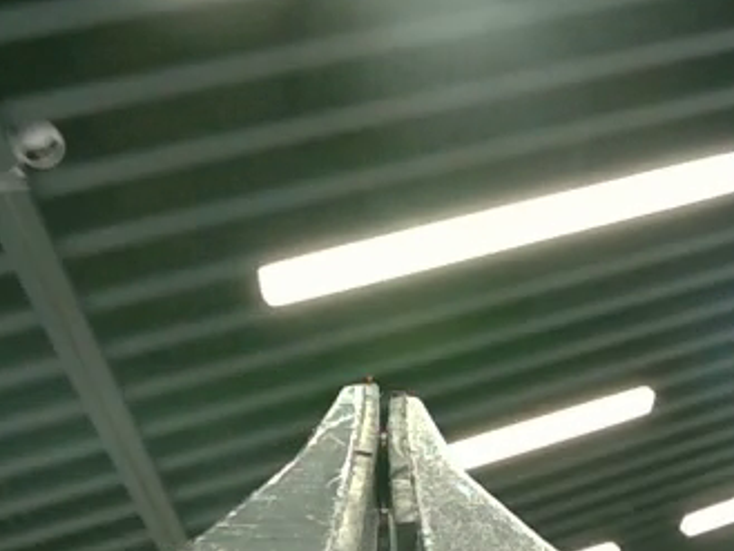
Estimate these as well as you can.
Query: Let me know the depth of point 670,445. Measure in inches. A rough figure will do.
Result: 118
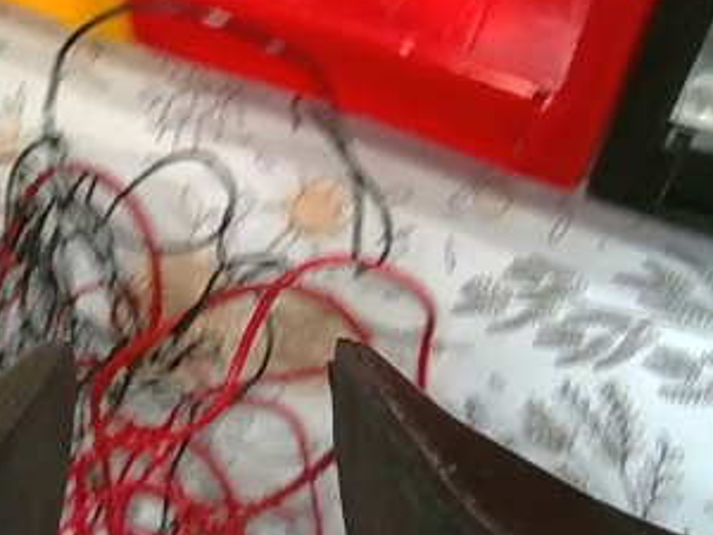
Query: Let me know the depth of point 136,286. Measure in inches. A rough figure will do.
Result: 11
